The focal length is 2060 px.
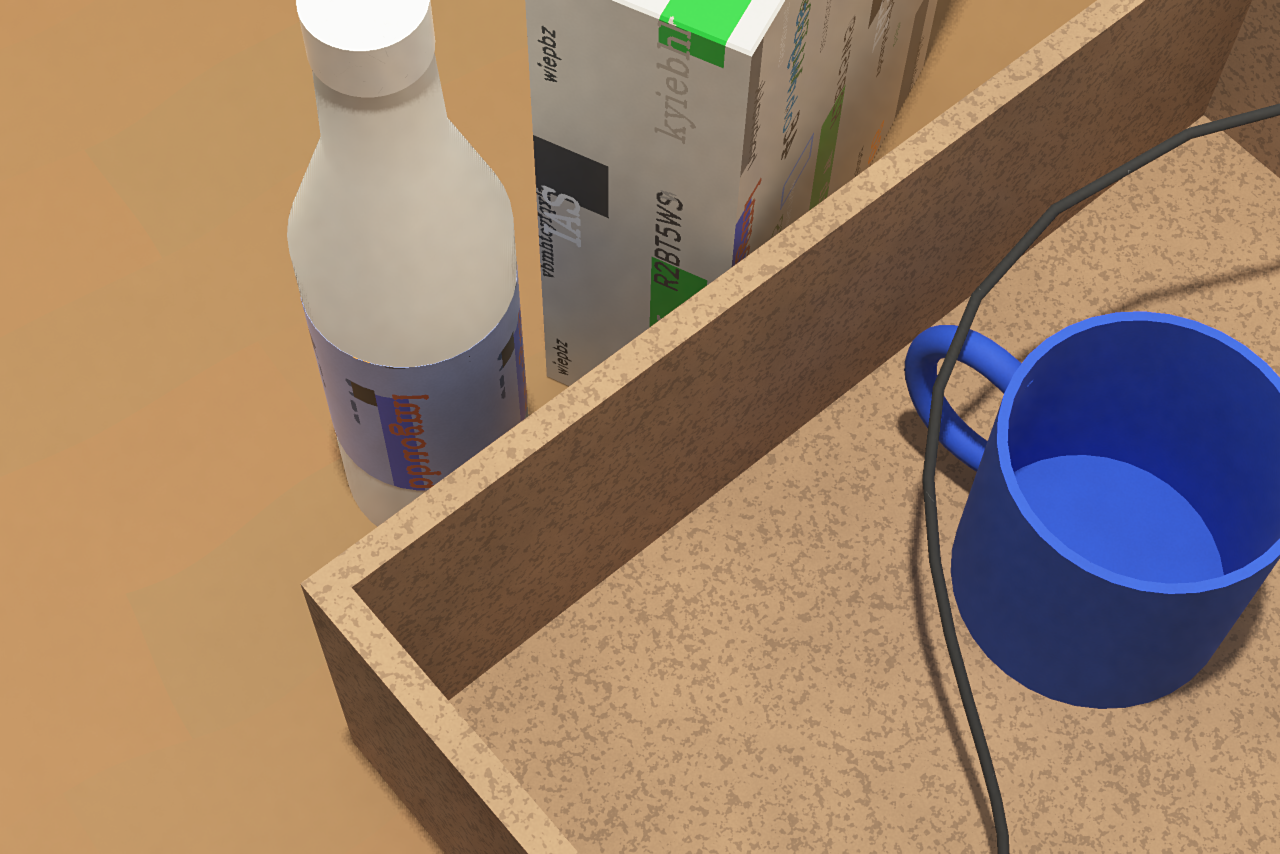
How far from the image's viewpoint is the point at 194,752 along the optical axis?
0.622 m

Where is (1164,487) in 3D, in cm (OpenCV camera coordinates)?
(16.8, 1.9, 66.0)

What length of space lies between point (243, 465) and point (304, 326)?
55 millimetres

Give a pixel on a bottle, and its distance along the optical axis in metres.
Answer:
(402, 259), 0.520 metres

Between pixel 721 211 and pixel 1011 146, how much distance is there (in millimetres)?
116

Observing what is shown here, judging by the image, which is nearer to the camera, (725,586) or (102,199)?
(725,586)

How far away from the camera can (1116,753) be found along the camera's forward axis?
0.622 metres

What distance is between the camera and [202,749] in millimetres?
623

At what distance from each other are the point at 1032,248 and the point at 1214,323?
66 mm

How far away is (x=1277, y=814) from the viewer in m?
0.614

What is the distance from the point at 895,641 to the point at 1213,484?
110mm

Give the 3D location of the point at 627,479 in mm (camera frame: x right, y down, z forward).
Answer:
(-4, 15, 598)

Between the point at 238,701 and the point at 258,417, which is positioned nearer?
the point at 238,701

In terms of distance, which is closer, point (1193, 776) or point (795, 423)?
point (1193, 776)

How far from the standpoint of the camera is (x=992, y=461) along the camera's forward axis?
57.9 cm

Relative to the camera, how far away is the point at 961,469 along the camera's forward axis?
667 mm

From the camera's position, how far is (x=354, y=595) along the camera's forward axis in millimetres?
517

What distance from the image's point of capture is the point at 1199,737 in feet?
2.051
